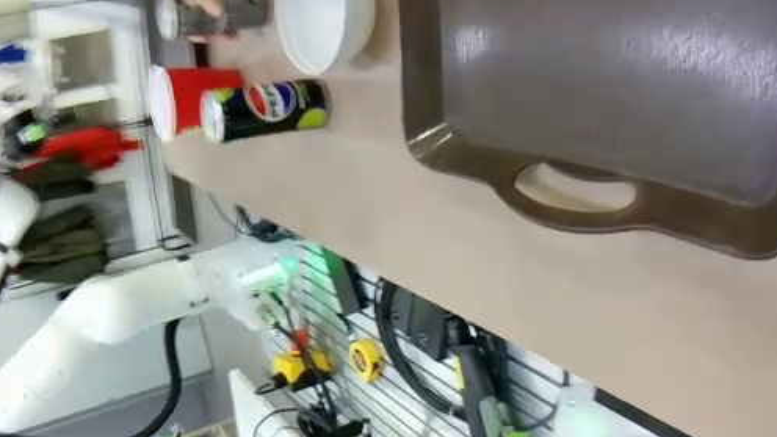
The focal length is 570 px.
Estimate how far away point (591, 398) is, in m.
0.513
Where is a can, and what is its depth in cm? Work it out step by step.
Location: (270, 107)
Opposite edges: (203, 118), (327, 100)
Span in pixels = sqrt((327 - 203)**2 + (118 - 100)**2) = 125 px
Physical span ~ 12.2 cm
Depth = focal length * physical span / span in pixels = 570 * 12.2 / 125 = 55.6 cm
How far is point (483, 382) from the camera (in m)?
0.608
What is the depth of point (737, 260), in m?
0.237
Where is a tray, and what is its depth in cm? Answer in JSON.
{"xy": [611, 39], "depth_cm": 26.3}
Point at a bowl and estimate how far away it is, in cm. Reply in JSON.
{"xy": [326, 0], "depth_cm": 48.4}
